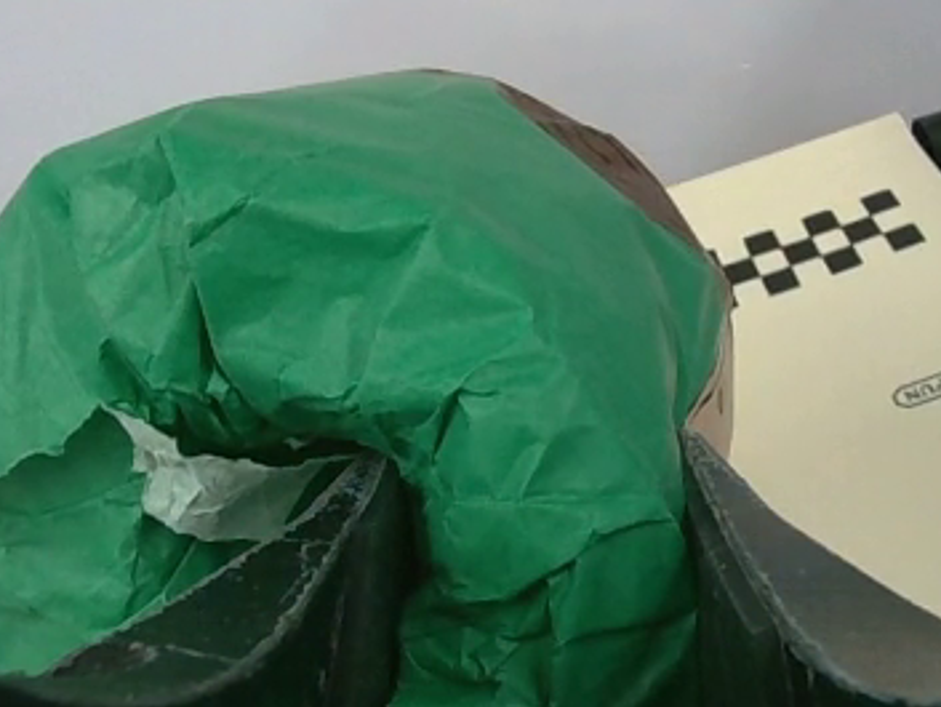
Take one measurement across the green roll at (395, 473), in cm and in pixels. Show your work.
Actual size: about 9.2 cm
Edge pixels: (0, 214), (683, 661)
Apparent size = sqrt((683 - 0)^2 + (661 - 214)^2) = 816 px
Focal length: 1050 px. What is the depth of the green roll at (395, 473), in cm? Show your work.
Depth = focal length * actual size / apparent size = 1050 * 9.2 / 816 = 11.8 cm
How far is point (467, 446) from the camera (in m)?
0.106
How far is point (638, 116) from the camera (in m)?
0.614
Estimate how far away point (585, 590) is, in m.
0.104
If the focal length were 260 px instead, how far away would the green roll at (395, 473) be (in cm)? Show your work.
Depth = focal length * actual size / apparent size = 260 * 9.2 / 816 = 2.9 cm
